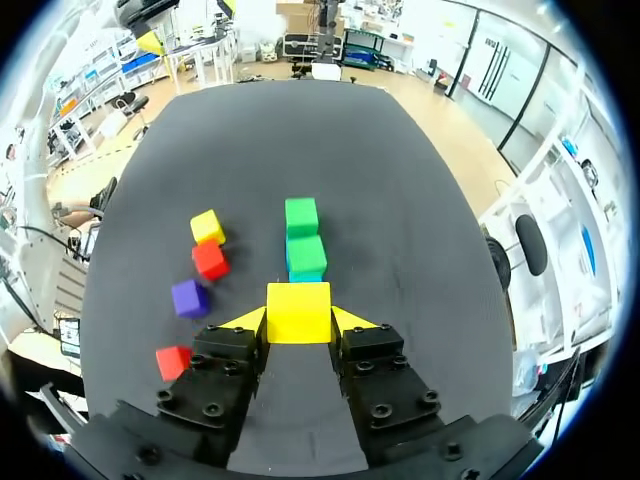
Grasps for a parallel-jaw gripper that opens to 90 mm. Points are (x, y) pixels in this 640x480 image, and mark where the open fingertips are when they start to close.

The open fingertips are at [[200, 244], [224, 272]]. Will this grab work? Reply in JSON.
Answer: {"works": false, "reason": "blocked"}

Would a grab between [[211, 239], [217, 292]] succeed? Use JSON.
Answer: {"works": false, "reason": "blocked"}

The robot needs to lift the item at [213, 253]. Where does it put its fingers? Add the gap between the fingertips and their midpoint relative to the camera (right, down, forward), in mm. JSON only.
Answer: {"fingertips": [[183, 270], [248, 257]], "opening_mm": 82, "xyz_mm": [-104, 36, 222]}

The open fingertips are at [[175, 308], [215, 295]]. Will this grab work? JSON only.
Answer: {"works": true}

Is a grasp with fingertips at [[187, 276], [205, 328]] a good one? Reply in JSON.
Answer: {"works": true}

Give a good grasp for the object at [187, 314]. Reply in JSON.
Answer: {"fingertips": [[168, 307], [223, 295]]}

